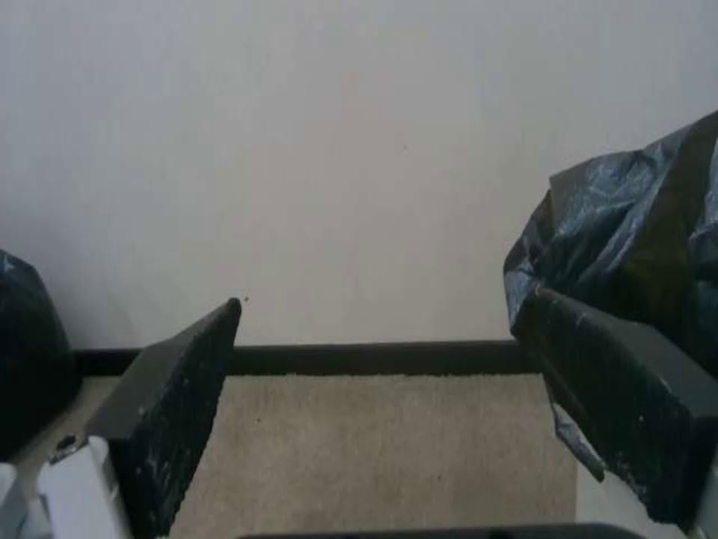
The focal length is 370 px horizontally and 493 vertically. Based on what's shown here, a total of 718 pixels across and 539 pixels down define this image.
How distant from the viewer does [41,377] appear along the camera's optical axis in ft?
2.135

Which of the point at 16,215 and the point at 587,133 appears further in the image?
the point at 16,215

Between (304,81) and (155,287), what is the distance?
436 millimetres

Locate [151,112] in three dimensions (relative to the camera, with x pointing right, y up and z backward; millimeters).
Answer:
(-340, 199, -595)

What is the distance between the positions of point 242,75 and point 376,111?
0.211 meters

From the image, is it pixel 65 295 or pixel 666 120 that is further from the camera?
pixel 65 295

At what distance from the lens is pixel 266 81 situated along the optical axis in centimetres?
55.7

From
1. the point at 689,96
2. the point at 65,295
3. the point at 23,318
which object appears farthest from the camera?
the point at 65,295

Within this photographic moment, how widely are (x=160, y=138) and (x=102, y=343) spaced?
0.408m

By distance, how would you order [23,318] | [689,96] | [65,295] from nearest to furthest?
[689,96], [23,318], [65,295]

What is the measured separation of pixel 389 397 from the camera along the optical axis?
677 millimetres

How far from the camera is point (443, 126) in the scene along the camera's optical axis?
0.552 m

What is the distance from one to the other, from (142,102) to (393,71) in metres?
0.411

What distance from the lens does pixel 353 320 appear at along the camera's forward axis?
2.267ft

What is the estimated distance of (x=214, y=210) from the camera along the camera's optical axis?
0.644 meters

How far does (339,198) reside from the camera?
0.610 m

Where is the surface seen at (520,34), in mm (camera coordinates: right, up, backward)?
(225, 248, -497)

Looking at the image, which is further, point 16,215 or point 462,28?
point 16,215

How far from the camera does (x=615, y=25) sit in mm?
482

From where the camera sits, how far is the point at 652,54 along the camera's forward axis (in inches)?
19.22

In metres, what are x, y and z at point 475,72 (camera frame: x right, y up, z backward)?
(0.169, 0.217, -0.521)

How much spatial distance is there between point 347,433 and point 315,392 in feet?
0.379

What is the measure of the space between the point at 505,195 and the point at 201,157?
504 millimetres
